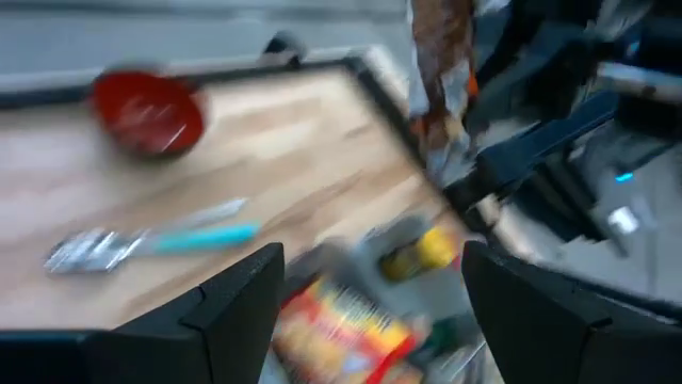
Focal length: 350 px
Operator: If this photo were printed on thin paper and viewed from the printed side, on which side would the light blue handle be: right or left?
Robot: left
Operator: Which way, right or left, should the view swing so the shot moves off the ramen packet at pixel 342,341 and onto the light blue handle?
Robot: left
